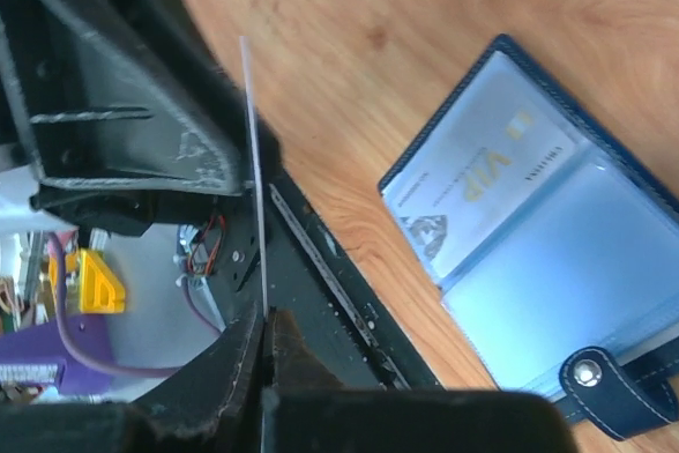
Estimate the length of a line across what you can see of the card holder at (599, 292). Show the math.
Actual size ~ 15.3 cm
Edges: (421, 132), (675, 375)
Apparent size = sqrt((675 - 421)**2 + (375 - 132)**2) = 352 px
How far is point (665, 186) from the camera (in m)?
0.178
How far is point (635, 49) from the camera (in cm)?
18.8
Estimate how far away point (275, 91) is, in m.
0.393
